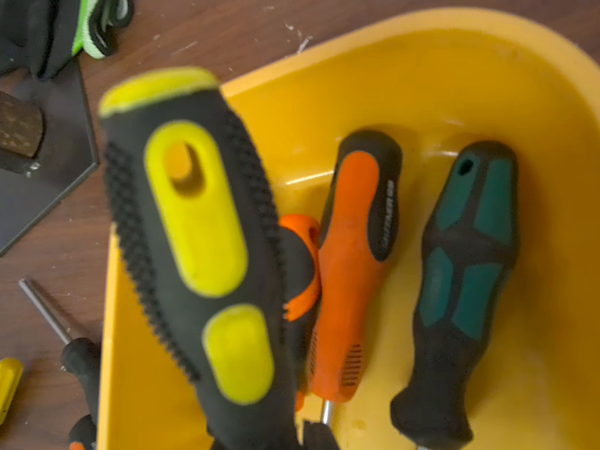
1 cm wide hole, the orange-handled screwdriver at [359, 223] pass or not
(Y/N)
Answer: N
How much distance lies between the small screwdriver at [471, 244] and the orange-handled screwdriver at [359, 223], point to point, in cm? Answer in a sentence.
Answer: The distance separating the small screwdriver at [471, 244] and the orange-handled screwdriver at [359, 223] is roughly 3.7 cm.
